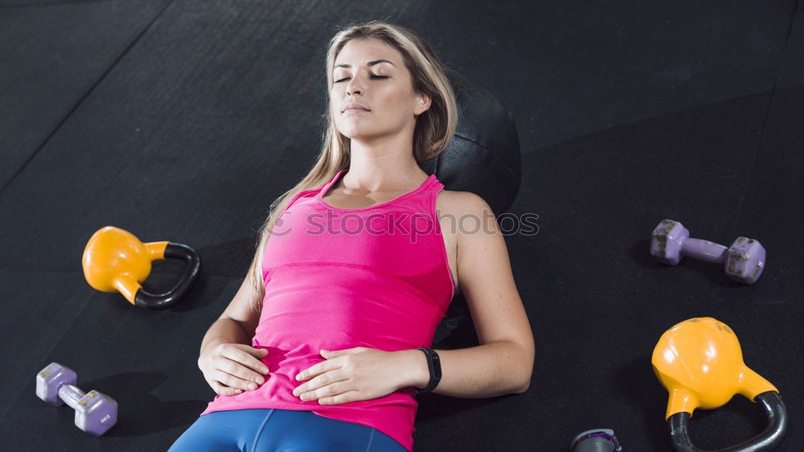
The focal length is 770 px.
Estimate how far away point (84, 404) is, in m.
1.989
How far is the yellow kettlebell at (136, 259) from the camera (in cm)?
234.0
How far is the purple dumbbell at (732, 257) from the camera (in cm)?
198.2
